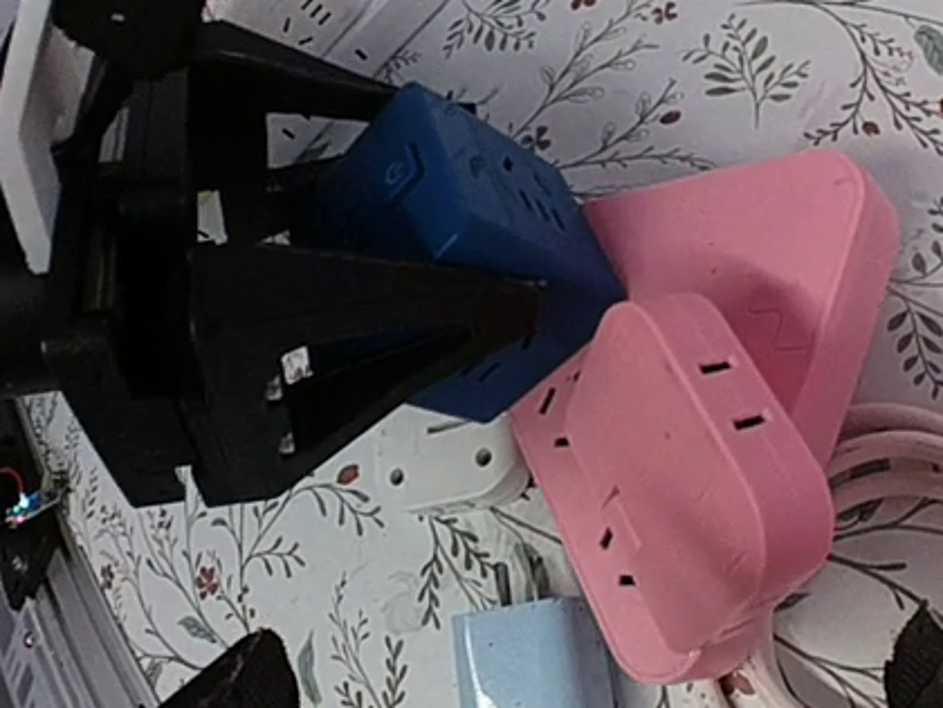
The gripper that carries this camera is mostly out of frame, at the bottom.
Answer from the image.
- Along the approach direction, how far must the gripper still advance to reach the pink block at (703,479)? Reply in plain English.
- The pink block at (703,479) lies ahead of the gripper tips, along the gripper axis, by 4.0 cm.
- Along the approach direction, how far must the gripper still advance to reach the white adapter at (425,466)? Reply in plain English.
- The white adapter at (425,466) lies ahead of the gripper tips, along the gripper axis, by 14.6 cm.
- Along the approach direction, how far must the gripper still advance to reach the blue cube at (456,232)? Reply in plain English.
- The blue cube at (456,232) lies ahead of the gripper tips, along the gripper axis, by 8.5 cm.
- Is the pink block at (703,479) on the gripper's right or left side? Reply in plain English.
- The lateral correction needed for the pink block at (703,479) is to the right.
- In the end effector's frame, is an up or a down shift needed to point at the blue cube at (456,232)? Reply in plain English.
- In the end effector's frame, pointing straight at the blue cube at (456,232) requires the gripper to move up.
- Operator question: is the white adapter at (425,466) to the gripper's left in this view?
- yes
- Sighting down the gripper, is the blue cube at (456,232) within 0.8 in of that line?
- no
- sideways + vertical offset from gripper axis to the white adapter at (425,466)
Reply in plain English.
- The sideways and vertical offset from the gripper's axis to the white adapter at (425,466) is 5.6 cm left and 8.0 cm down.
